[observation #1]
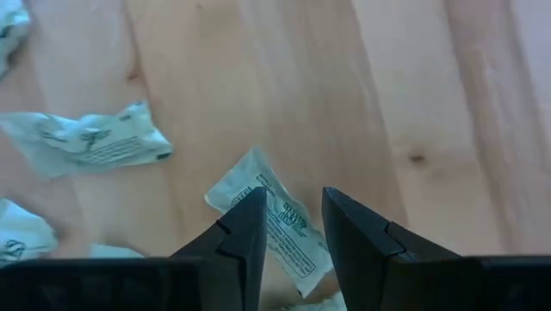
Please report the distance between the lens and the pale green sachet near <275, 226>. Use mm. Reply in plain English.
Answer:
The depth is 114mm.
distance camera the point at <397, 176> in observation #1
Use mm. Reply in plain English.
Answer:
108mm or so.
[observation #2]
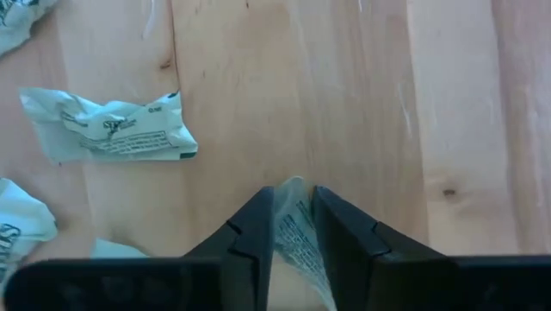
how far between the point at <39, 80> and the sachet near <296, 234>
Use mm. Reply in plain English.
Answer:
Best guess: 114mm.
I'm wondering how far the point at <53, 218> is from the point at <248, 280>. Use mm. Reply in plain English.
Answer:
Close to 102mm.
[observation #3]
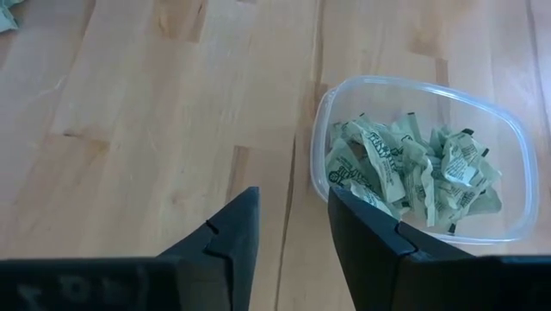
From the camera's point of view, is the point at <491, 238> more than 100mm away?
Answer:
yep
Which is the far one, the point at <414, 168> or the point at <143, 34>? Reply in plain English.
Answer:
The point at <143, 34> is the farther one.
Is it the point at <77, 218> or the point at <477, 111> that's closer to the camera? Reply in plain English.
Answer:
The point at <77, 218>, by the look of it.
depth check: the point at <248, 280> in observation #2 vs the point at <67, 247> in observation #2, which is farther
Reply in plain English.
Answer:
It would be the point at <67, 247> in observation #2.
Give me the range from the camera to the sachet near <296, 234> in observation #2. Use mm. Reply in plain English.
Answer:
Somewhere near 107mm.
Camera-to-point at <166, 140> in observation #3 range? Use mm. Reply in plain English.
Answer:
It's roughly 205mm from the lens.
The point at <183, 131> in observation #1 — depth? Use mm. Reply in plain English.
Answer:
Approximately 113mm.
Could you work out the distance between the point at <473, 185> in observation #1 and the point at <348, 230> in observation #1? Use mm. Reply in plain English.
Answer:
The distance is about 60mm.
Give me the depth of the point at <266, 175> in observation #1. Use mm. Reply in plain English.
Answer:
Depth: 112mm.
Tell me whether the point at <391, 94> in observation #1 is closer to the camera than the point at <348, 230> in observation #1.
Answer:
nope
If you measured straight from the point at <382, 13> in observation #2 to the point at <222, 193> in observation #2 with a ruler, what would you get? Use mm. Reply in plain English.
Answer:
I'd say 88mm.
